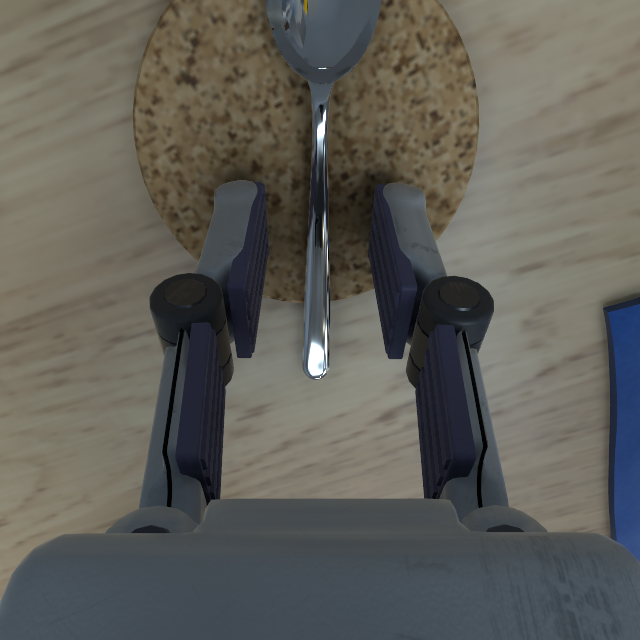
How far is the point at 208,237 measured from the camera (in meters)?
0.119

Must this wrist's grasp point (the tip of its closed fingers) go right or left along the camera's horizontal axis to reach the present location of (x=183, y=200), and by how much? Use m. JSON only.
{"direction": "left", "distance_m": 0.041}

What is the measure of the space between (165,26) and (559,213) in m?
0.129

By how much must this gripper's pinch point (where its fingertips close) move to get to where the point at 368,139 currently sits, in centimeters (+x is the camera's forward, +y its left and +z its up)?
(0.9, -1.4, 3.3)

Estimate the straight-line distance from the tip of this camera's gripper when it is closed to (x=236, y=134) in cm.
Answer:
4.3

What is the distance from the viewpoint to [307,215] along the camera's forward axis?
15.3 cm

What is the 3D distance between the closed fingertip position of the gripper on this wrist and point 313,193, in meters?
0.018

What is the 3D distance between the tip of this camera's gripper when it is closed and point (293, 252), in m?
0.024

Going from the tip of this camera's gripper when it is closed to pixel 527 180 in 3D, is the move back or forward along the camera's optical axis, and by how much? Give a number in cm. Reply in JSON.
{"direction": "forward", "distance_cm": 2.1}

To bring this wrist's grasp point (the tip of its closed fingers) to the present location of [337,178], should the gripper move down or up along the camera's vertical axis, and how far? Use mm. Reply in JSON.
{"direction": "up", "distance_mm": 23}

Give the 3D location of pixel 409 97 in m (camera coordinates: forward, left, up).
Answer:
(0.140, -0.025, 0.062)

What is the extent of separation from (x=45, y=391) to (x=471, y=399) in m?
0.160

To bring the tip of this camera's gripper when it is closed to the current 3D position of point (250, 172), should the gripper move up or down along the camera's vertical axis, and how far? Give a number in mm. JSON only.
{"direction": "up", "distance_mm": 25}

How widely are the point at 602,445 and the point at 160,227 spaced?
7.28 inches

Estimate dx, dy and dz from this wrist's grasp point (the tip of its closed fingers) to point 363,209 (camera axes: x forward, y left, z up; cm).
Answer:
(1.7, -1.3, 1.5)

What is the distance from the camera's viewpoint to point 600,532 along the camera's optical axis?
216 millimetres

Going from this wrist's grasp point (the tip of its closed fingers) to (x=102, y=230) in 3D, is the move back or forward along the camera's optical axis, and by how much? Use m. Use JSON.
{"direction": "forward", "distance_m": 0.025}

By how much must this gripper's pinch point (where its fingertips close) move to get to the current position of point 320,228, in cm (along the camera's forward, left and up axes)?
(1.2, 0.0, 0.8)

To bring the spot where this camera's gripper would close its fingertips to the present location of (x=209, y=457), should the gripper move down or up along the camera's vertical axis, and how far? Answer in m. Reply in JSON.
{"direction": "down", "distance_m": 0.042}

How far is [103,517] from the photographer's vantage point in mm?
208
